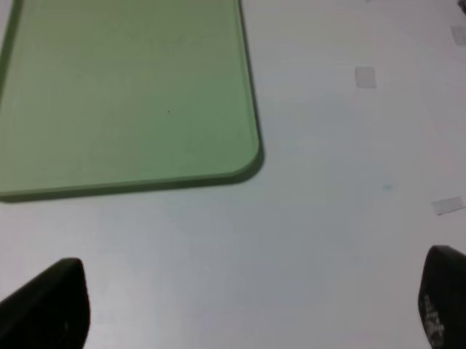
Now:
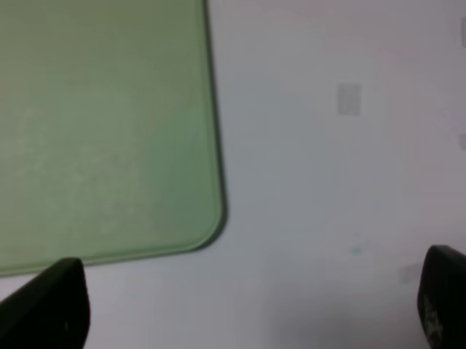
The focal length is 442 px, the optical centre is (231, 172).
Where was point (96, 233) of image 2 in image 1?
[144, 164]
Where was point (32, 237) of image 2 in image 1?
[88, 166]
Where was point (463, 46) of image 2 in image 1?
[461, 41]
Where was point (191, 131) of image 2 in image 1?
[231, 94]
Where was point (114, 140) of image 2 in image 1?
[166, 100]
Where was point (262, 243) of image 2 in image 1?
[295, 178]
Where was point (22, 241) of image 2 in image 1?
[79, 169]
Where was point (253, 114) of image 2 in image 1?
[284, 85]
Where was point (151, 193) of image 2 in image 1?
[195, 136]
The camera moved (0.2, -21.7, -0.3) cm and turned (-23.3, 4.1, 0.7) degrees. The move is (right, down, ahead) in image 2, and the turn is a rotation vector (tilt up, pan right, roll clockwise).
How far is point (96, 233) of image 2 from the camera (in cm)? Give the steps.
Same point in image 1: (144, 164)
Lens distortion: small
Without the rotation = (144, 164) rotated by (23.3, -4.1, -0.7) degrees = (99, -28)
Disparity in y = -28 − 233 = -261 px
Pixels from centre = -28 − 172 = -200 px
Depth = (focal length × move down − pixels from centre × move ahead) ÷ disparity = (442 × (-21.7) − (-200) × (-0.3)) ÷ (-261) = (-9591.4 − 60) ÷ (-261) = -9651.4 ÷ (-261) = 37.0 cm
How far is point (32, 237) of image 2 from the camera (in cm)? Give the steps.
Same point in image 1: (88, 166)
Lens distortion: small
Without the rotation = (88, 166) rotated by (23.3, -4.1, -0.7) degrees = (35, -26)
Disparity in y = -26 − 237 = -263 px
Pixels from centre = -26 − 172 = -198 px
Depth = (focal length × move down − pixels from centre × move ahead) ÷ disparity = (442 × (-21.7) − (-198) × (-0.3)) ÷ (-263) = (-9591.4 − 59.4) ÷ (-263) = -9650.8 ÷ (-263) = 36.7 cm
